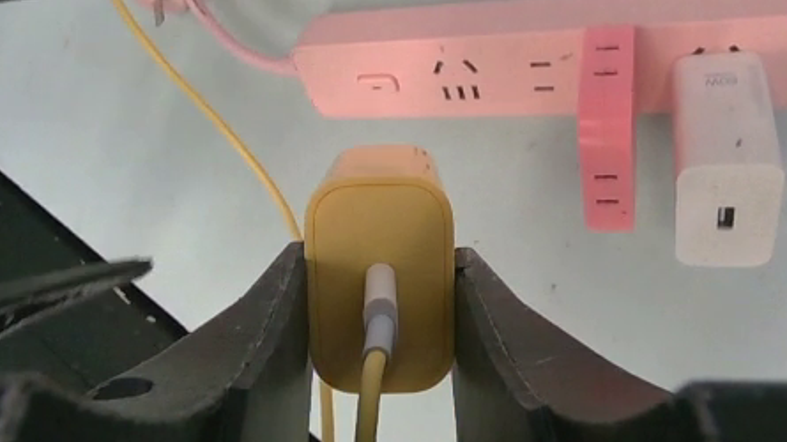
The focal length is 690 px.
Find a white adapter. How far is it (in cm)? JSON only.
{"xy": [725, 140], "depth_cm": 21.9}
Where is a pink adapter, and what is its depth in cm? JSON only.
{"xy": [591, 57], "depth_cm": 22.9}
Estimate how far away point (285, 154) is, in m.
0.359
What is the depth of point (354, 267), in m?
0.130
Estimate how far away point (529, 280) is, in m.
0.313
